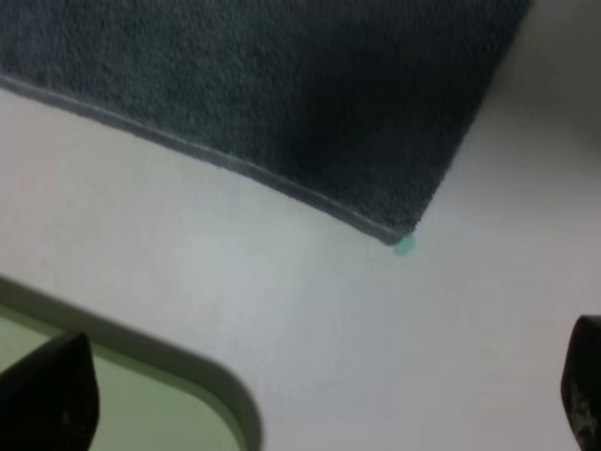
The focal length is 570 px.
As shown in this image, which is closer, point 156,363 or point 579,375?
point 579,375

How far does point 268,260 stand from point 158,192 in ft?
0.167

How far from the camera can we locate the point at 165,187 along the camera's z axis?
0.222 m

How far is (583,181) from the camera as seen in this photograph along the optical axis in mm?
187

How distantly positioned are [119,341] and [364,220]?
0.116 m

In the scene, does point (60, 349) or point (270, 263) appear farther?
point (270, 263)

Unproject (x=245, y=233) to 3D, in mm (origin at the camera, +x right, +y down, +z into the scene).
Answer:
(-23, 2, 218)

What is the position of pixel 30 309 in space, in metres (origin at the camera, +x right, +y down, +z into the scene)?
(-0.118, 0.035, 0.247)

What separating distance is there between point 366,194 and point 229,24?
0.077 m

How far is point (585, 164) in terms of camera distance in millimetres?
185

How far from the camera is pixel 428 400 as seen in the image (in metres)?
0.210

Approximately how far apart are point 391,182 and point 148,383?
13.0cm

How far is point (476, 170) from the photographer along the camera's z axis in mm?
193

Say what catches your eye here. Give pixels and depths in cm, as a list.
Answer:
- towel (283,85): 20.3 cm

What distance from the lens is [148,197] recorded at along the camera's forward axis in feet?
0.736

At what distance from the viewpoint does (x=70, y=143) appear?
0.227m

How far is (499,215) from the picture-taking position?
0.638 ft
